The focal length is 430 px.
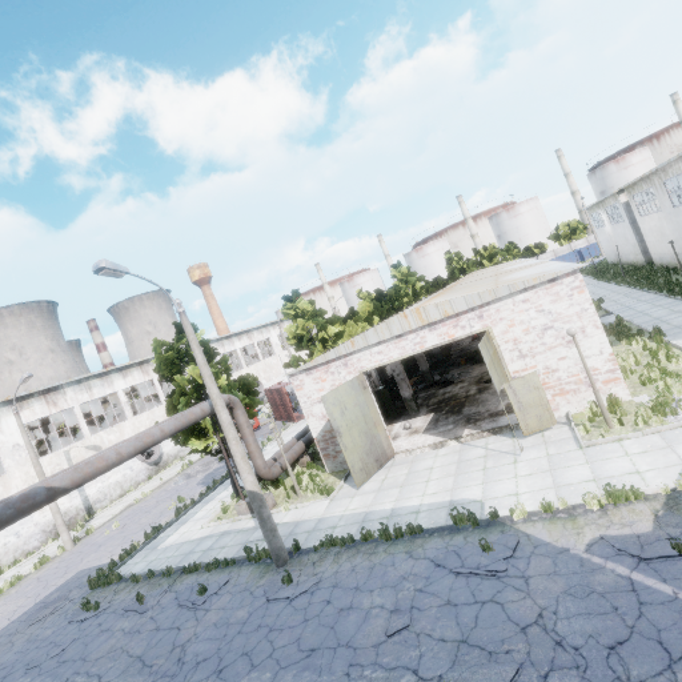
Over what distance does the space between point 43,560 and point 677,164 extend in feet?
150

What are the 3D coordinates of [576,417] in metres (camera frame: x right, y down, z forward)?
(8.44, 2.75, 15.79)

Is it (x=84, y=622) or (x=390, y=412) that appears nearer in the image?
(x=84, y=622)

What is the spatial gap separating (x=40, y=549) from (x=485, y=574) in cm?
2909

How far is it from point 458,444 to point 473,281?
12.7m

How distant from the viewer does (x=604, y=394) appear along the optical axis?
15739mm

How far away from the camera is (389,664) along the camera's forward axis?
27.6 ft

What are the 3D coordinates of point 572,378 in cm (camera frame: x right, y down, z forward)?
(843, 138, 1599)

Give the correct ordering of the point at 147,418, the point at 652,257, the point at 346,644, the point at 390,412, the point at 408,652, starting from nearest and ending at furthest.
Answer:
the point at 408,652
the point at 346,644
the point at 390,412
the point at 147,418
the point at 652,257

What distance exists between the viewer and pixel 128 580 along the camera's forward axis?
56.2 feet

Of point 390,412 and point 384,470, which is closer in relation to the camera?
point 384,470

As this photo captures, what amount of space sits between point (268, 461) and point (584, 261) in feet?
231

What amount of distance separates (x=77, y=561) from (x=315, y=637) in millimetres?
18371

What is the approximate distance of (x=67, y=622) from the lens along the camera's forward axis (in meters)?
15.5

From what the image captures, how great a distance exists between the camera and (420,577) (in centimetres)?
1052

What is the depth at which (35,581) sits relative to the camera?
70.6 feet

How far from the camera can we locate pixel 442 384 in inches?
1088

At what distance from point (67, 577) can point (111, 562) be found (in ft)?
11.3

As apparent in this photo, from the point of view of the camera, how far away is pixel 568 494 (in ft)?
37.6

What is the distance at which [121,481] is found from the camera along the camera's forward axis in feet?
110

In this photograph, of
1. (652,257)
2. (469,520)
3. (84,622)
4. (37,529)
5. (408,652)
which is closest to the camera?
(408,652)

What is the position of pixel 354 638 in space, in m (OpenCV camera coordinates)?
(0.28, 6.36, 9.39)

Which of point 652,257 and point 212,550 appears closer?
point 212,550
